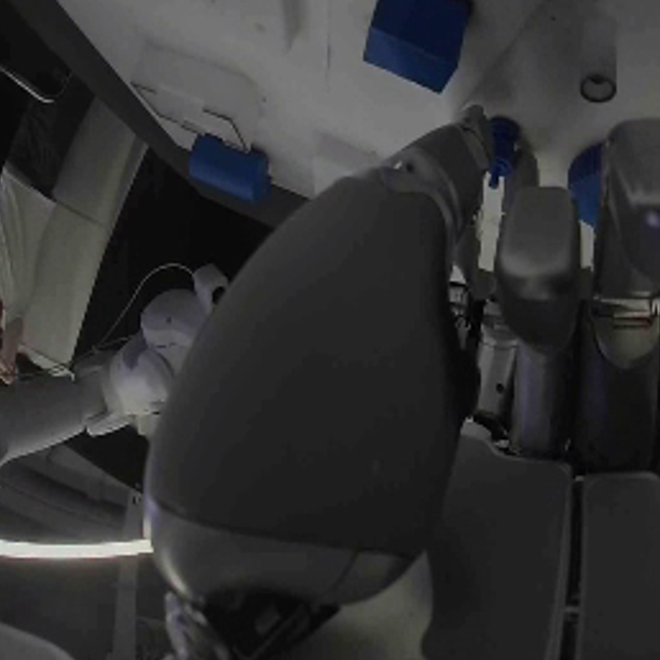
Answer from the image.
From the camera, how far is the surface at (397, 106)?
0.116 meters
From the camera, how far is the surface at (625, 44)?
0.053 meters
From the camera, how far is the surface at (241, 121)?
0.164 meters
From the camera, how far is the surface at (612, 108)?
0.074 meters
